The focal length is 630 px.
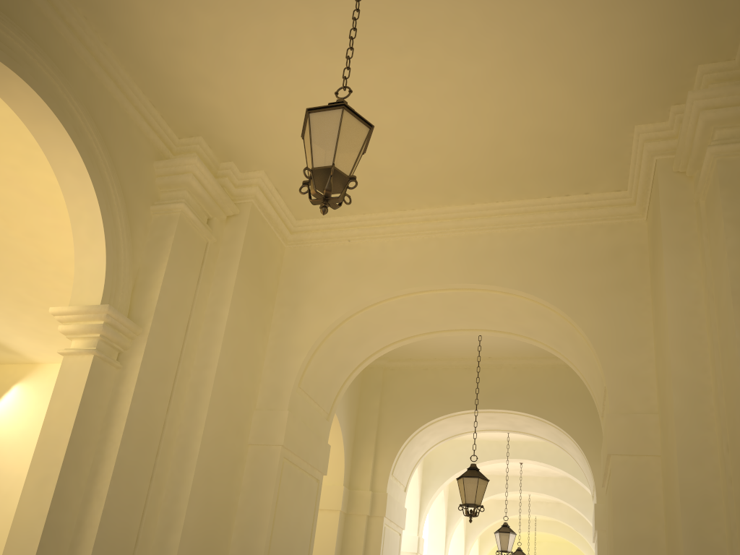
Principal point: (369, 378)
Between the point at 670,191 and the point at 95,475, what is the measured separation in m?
6.04

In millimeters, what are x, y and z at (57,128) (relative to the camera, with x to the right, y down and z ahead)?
(-2777, -2217, 5623)

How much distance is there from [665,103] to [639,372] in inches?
102

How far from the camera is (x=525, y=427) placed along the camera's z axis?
12.1m

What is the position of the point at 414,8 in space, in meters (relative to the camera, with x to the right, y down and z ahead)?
(0.37, -3.11, 5.32)

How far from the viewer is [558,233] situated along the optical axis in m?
7.40

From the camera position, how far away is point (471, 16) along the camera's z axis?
533cm

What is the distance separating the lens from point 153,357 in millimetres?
6354

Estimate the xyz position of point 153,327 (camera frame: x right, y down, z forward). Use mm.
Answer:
(-2174, -510, 6357)

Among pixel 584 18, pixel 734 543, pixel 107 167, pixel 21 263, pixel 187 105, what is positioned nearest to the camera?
pixel 734 543

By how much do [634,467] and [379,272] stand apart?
3732 millimetres

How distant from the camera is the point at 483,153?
269 inches

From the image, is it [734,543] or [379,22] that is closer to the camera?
[734,543]

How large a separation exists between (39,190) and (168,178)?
9.21 ft

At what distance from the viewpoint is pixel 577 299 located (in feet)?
23.0

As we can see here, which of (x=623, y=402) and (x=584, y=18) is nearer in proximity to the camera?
(x=584, y=18)

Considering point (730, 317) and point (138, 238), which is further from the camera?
point (138, 238)

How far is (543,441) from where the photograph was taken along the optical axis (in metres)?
16.3

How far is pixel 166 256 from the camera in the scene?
6.62 meters

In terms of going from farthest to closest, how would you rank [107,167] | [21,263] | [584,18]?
[21,263] > [107,167] > [584,18]

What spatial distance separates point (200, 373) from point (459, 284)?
3.16 m

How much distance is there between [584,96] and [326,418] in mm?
4995

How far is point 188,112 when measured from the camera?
6739mm
